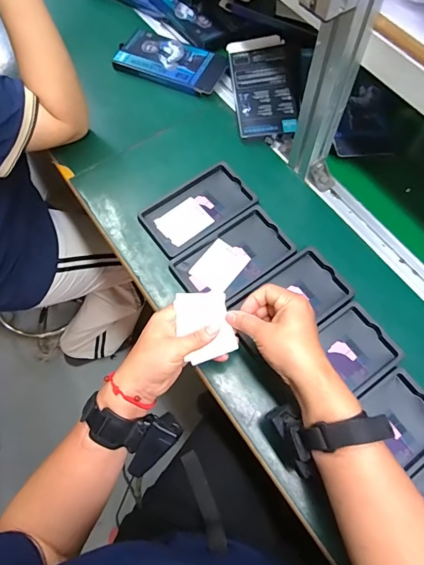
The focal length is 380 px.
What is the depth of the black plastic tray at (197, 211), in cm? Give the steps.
Endpoints: (152, 238), (241, 180)
Actual size ≈ 15.7 cm
Size in the image = √((241 − 152)² + (238 − 180)²) = 106 px
Distance from the camera = focal length × actual size / size in the image = 380 × 15.7 / 106 = 56.3 cm
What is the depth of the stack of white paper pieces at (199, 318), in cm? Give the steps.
Endpoints: (181, 293), (202, 363)
Actual size ≈ 8.3 cm
Size in the image = √((202 − 181)² + (363 − 293)²) = 73 px
Distance from the camera = focal length × actual size / size in the image = 380 × 8.3 / 73 = 43.2 cm
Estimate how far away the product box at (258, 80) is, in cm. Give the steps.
Endpoints: (262, 37), (262, 137)
Actual size ≈ 16.6 cm
Size in the image = 137 − 37 = 100 px
Distance from the camera = focal length × actual size / size in the image = 380 × 16.6 / 100 = 63.1 cm
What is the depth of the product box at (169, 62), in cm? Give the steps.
Endpoints: (119, 47), (220, 79)
Actual size ≈ 19.0 cm
Size in the image = √((220 − 119)² + (79 − 47)²) = 106 px
Distance from the camera = focal length × actual size / size in the image = 380 × 19.0 / 106 = 68.1 cm
